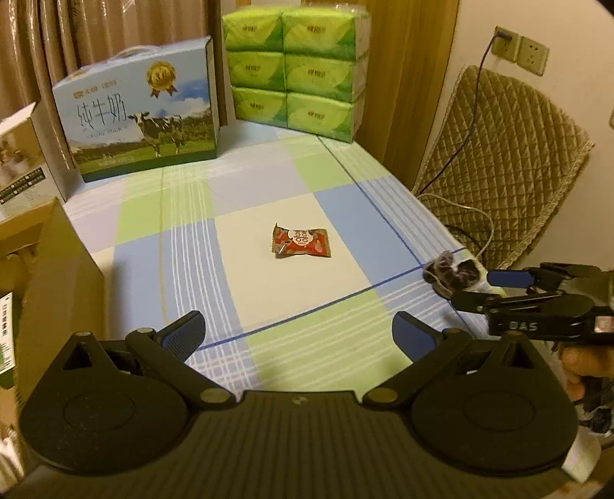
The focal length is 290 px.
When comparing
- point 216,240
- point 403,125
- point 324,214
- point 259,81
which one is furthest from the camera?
point 403,125

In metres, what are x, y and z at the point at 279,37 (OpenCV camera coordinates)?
(-0.035, -0.362, 0.405)

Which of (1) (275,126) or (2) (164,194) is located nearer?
(2) (164,194)

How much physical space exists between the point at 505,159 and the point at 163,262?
78.1 cm

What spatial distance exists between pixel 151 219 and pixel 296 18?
39.6cm

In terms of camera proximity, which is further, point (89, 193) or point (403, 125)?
point (403, 125)

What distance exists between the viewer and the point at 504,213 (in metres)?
0.616

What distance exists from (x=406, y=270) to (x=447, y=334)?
0.245 meters

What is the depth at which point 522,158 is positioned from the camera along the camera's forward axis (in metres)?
0.527

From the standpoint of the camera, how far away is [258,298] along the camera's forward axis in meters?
0.295

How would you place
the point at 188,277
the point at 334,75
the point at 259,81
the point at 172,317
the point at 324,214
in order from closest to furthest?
the point at 172,317, the point at 188,277, the point at 324,214, the point at 334,75, the point at 259,81

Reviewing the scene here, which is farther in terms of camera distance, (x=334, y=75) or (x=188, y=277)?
(x=334, y=75)

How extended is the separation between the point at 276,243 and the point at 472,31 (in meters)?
0.838

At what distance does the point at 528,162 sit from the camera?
0.515 metres

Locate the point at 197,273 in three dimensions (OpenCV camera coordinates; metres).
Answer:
(-0.117, 0.033, 0.311)

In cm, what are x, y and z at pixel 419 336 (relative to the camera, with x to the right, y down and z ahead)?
(4.9, 3.8, 10.6)

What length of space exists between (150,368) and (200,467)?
0.043 metres

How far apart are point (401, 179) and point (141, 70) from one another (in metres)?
0.882

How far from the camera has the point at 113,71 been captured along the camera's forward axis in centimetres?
30.6

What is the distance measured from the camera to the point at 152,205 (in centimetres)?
38.7

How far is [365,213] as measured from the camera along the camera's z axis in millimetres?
390

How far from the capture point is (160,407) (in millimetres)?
51

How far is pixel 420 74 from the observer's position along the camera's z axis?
2.217 ft
